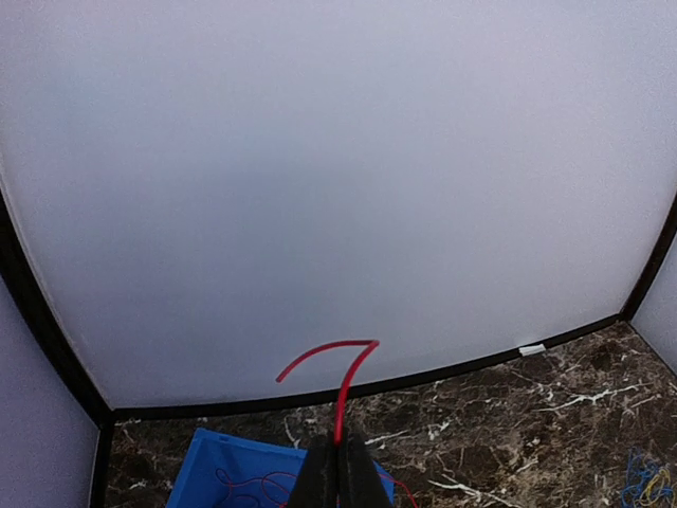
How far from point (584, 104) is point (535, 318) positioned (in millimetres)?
406

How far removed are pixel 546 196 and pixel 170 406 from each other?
67.8 cm

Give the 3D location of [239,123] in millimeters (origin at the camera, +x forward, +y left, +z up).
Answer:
(328, 87, 128)

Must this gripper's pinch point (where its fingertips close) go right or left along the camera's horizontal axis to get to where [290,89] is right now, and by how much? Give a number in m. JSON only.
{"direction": "left", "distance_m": 0.040}

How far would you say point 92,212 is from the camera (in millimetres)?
337

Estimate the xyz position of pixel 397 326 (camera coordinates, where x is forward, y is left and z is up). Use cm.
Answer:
(53.3, -10.2, -10.7)

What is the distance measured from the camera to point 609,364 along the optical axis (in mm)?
576

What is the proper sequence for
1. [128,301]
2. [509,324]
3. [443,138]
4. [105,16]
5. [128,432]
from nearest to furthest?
[105,16] < [443,138] < [128,301] < [128,432] < [509,324]

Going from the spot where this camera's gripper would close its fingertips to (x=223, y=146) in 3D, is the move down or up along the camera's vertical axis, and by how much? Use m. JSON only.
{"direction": "up", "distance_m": 0.161}

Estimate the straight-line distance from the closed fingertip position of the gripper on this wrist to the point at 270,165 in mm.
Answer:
311

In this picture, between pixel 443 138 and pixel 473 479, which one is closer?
pixel 443 138

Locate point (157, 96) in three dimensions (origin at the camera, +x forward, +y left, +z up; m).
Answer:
(0.294, 0.163, 0.149)

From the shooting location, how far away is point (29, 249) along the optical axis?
336 mm

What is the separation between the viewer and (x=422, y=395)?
0.553 meters

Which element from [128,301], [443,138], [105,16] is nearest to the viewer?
[105,16]

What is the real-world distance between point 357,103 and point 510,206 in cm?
26.5

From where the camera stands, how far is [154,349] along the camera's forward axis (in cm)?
45.9

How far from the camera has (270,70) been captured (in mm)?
307

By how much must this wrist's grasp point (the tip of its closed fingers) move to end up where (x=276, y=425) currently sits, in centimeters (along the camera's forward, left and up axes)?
(41.1, 8.2, -20.3)

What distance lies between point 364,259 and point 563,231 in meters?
0.348

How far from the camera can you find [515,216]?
0.469m

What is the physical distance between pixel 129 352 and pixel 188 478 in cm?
21.3

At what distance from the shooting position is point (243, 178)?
361 mm

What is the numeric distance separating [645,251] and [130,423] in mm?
1103

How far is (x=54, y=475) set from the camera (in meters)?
0.326

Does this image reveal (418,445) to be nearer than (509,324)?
Yes

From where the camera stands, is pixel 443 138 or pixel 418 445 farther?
pixel 418 445
